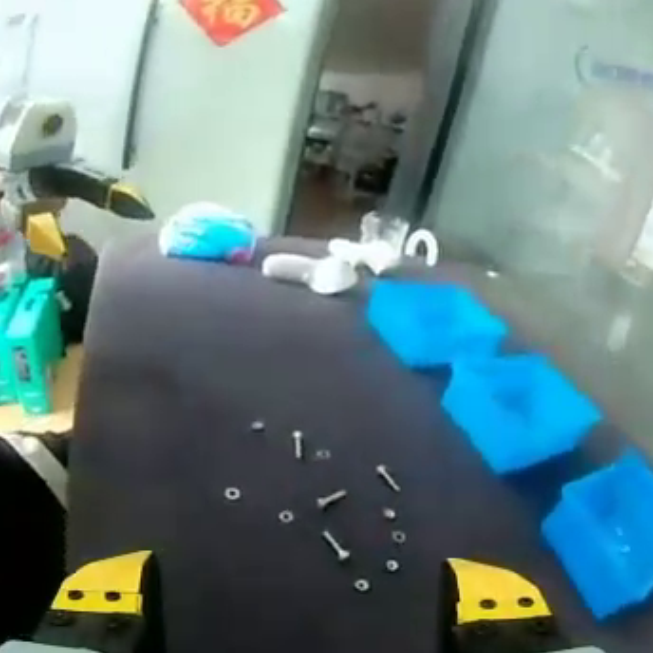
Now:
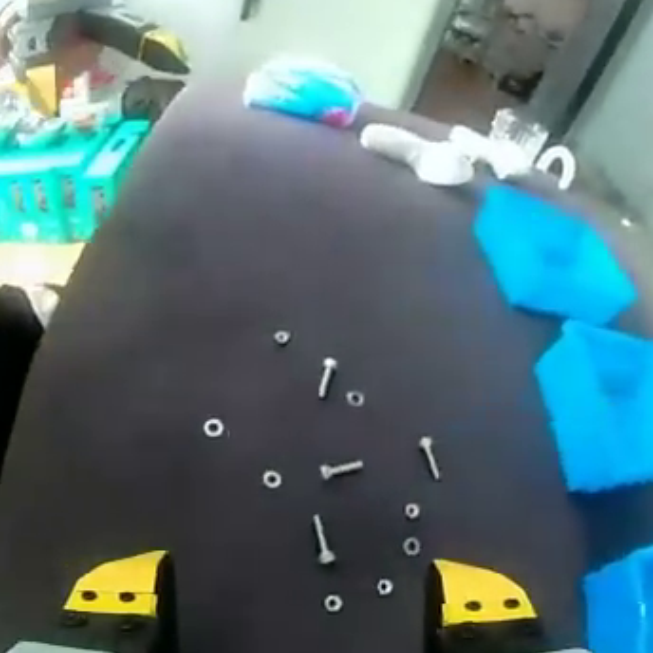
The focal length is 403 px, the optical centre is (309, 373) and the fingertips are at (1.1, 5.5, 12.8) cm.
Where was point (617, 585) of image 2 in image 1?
[568, 520]
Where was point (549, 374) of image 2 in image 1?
[453, 405]
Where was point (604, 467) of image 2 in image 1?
[522, 451]
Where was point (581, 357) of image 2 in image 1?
[475, 386]
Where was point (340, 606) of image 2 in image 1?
[366, 586]
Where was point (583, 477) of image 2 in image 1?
[507, 462]
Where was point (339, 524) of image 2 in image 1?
[342, 533]
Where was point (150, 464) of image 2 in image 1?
[191, 528]
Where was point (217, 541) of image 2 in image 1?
[259, 568]
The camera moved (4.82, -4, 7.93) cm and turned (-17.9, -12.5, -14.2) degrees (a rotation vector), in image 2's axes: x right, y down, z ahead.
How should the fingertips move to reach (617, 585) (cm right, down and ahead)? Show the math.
Same point in image 1: (568, 520)
Lens distortion: too large to triangulate
Estimated depth: about 16.9 cm
Right of the camera: about 19.1 cm
Down from the camera: about 13.2 cm
From the fingertips = (right, down, depth) - fingertips = (19.1, 13.2, 16.9) - (1.1, 5.5, 12.8) = (18.0, 7.7, 4.1) cm
Is that point where the fingertips would close? no
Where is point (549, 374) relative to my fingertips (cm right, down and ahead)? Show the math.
Same point in image 1: (453, 405)
Lens distortion: too large to triangulate
Estimated depth: about 26.8 cm
Right of the camera: about 18.2 cm
Down from the camera: about 0.1 cm
From the fingertips = (right, down, depth) - fingertips = (18.2, 0.1, 26.8) - (1.1, 5.5, 12.8) = (17.1, -5.4, 14.0) cm
Is that point where the fingertips would close? no
